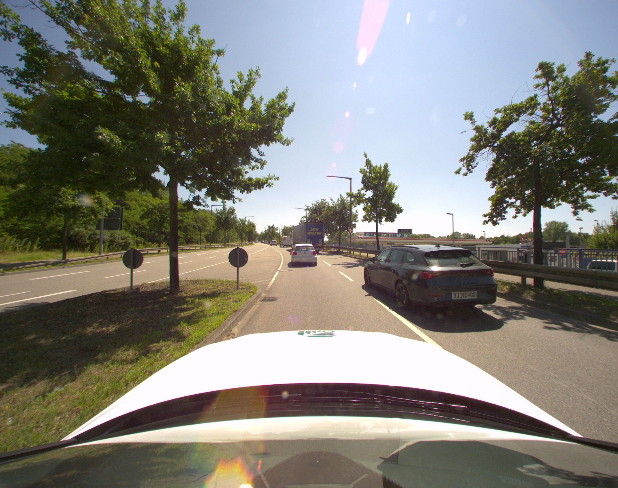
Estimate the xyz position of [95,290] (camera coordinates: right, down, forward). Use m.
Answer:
(-7.40, 1.62, 7.87)

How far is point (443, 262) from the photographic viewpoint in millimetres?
4474

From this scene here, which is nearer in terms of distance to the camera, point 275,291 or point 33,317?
point 33,317

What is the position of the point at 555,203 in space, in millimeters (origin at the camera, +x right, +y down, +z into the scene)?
(8313, -1331, 7942)

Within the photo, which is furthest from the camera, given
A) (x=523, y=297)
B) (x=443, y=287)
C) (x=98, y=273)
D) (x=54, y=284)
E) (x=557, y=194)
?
(x=98, y=273)

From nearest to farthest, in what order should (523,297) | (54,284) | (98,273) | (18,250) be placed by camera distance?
(523,297)
(54,284)
(98,273)
(18,250)

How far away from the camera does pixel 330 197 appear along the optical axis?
30.8 metres

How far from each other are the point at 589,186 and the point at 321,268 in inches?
413

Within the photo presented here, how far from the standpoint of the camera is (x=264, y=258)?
21372 mm

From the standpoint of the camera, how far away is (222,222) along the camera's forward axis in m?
50.5

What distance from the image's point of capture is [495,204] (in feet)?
27.1

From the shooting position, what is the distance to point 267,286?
8.50 m

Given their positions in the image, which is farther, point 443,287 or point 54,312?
point 54,312

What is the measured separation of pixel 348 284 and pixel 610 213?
29716mm

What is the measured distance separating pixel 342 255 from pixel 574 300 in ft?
66.0

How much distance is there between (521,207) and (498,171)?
3.07 meters

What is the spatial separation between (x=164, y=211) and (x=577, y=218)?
34.8 m

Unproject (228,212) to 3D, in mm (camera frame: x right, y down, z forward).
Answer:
(-19228, -6633, 52375)

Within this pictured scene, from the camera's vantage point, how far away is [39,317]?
458cm

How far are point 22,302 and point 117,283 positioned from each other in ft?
10.1

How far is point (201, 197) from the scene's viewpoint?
710 cm

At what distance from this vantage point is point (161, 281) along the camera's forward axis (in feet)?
32.4

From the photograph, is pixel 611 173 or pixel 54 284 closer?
pixel 611 173
